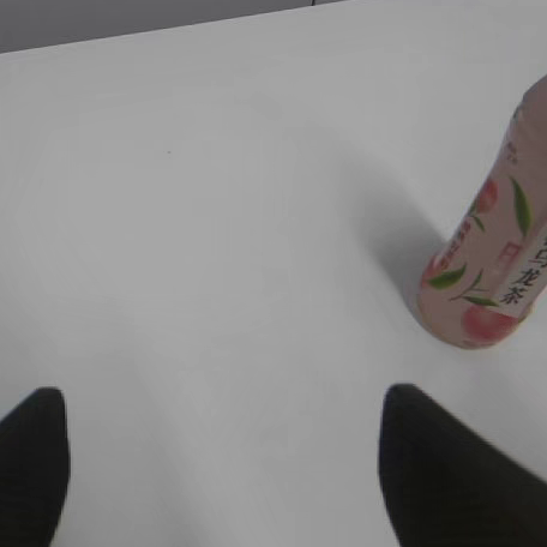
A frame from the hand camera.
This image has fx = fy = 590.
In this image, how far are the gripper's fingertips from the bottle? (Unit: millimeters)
244 millimetres.
